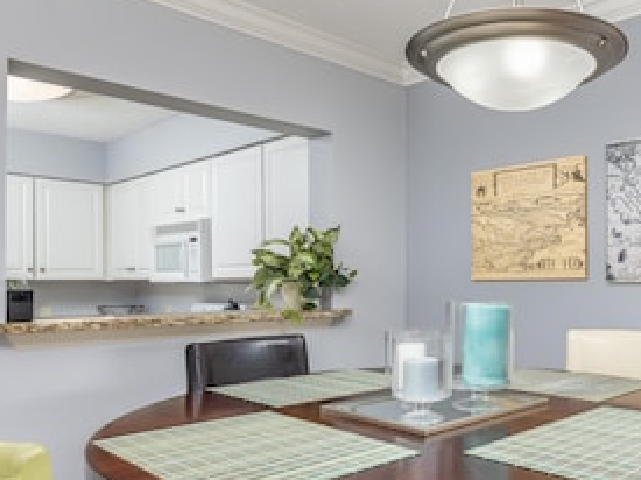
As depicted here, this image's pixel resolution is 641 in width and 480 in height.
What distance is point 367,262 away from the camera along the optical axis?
10.4 ft

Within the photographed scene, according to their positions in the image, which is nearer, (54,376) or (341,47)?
(54,376)

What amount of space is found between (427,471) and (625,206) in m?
1.72

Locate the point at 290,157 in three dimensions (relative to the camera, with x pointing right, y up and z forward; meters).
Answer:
(-0.11, 0.41, 3.43)

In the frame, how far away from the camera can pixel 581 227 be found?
2.42 meters

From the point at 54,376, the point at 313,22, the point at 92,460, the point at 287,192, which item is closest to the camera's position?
the point at 92,460

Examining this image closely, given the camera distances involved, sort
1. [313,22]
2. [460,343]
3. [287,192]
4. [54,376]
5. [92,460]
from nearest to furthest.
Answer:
[92,460], [460,343], [54,376], [313,22], [287,192]

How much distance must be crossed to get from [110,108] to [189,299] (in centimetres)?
137

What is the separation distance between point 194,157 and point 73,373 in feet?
7.28

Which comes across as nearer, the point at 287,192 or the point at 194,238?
the point at 287,192

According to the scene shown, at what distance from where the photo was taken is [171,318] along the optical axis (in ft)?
8.34

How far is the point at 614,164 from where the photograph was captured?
7.61 ft

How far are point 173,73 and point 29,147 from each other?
289 cm

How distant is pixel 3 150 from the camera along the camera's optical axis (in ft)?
7.60

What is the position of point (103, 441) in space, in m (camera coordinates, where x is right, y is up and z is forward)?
(-0.41, -0.40, 1.31)

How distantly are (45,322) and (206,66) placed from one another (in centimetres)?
116

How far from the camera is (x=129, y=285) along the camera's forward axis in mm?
5313

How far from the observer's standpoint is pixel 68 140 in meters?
5.34

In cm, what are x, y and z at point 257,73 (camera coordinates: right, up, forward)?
(-22, 69, 288)

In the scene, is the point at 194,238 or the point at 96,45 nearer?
the point at 96,45

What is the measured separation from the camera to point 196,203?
419cm

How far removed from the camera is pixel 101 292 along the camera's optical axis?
17.3 ft

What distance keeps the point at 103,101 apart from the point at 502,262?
8.85 feet
